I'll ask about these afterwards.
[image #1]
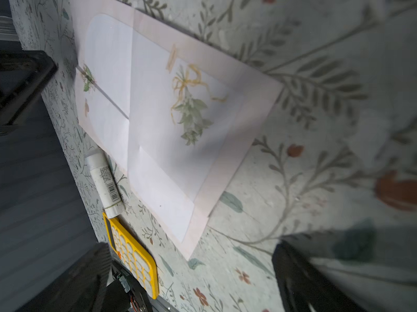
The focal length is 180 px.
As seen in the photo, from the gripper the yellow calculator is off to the left.
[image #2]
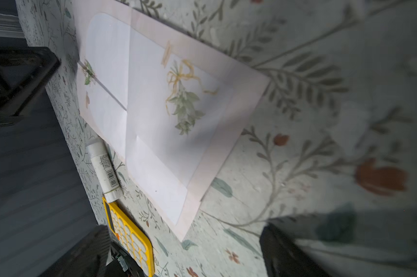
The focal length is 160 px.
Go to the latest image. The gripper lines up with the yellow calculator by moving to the left.
